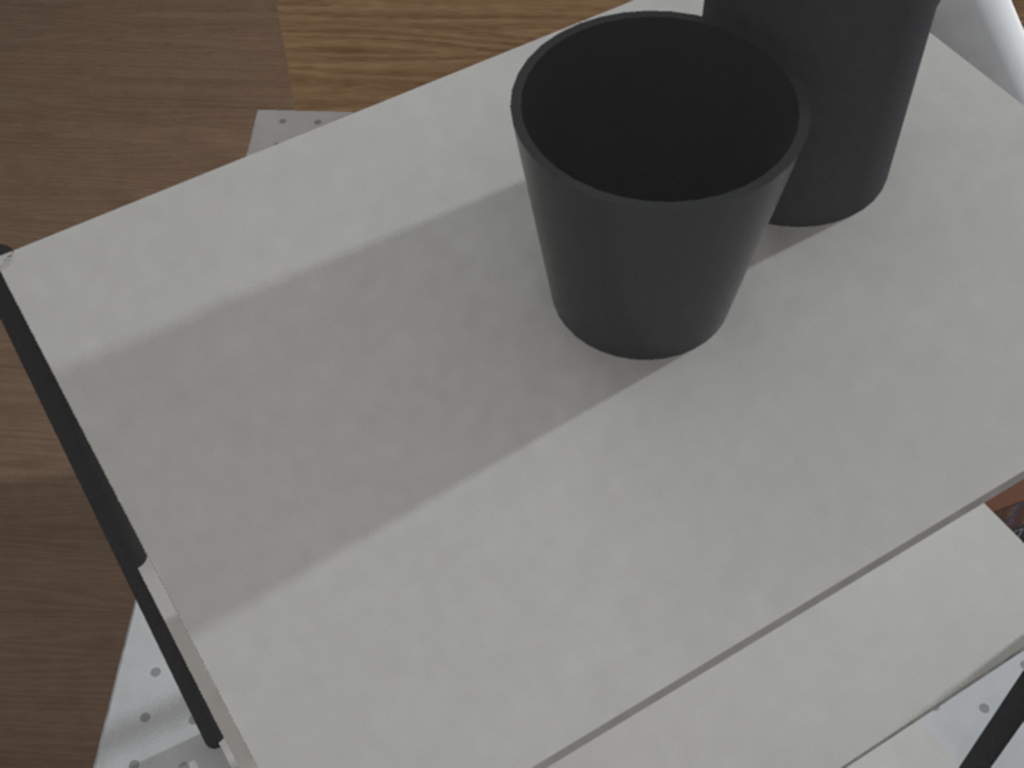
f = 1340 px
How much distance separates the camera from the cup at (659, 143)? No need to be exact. ~44 centimetres
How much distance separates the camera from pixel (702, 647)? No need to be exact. ~37 centimetres
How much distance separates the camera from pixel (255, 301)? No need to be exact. ~44 centimetres
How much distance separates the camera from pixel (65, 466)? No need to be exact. ~178 centimetres
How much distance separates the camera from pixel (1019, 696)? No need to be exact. ~66 centimetres
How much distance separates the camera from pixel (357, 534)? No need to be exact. ~39 centimetres
